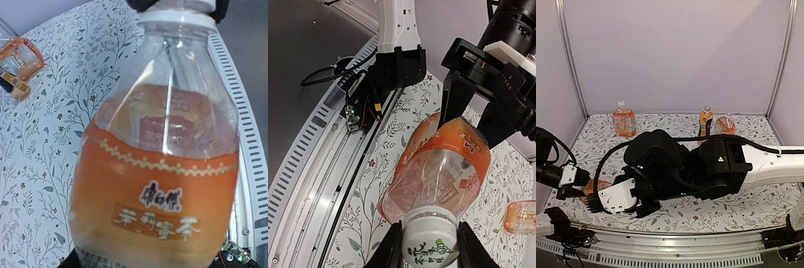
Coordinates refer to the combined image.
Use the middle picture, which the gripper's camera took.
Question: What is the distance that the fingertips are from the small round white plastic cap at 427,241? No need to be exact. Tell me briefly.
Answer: The small round white plastic cap at 427,241 lies roughly 0.02 m from the fingertips.

